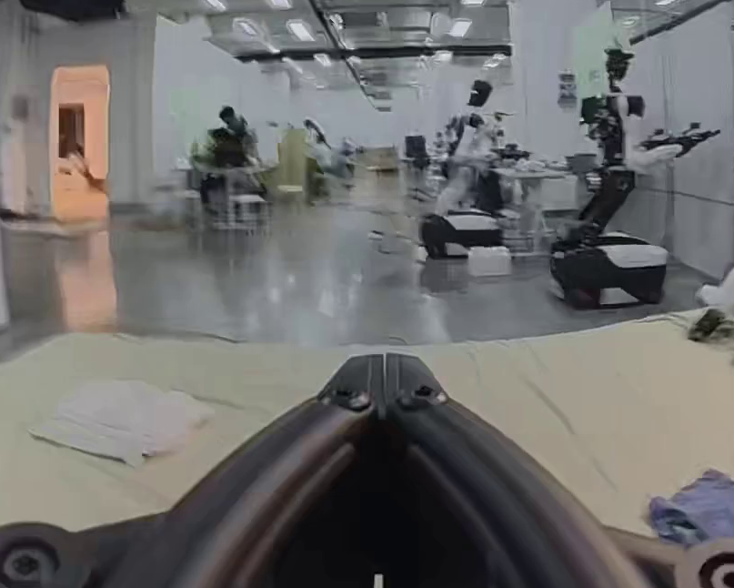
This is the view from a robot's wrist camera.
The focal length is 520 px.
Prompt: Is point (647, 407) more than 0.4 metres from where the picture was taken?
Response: yes

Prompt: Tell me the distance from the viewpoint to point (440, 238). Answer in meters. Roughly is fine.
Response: 4.3 metres

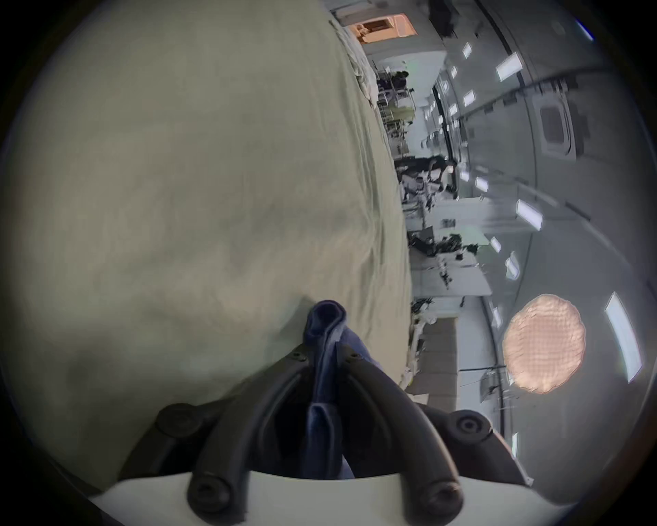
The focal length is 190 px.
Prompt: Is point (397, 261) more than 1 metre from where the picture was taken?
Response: no

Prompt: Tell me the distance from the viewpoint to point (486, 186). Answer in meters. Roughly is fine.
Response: 5.1 metres

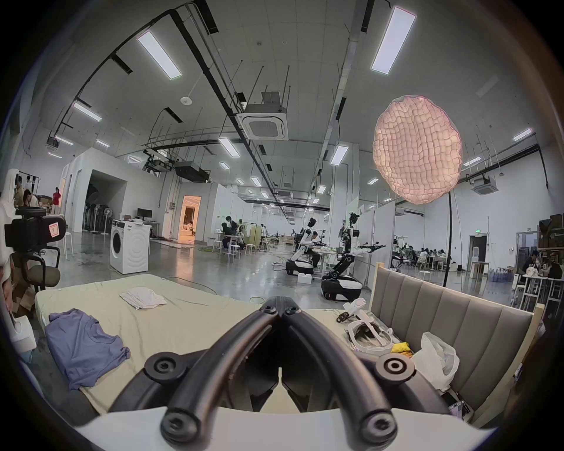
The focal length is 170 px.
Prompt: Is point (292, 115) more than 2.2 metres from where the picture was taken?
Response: yes

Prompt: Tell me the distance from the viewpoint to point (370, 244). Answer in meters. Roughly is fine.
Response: 3.3 metres

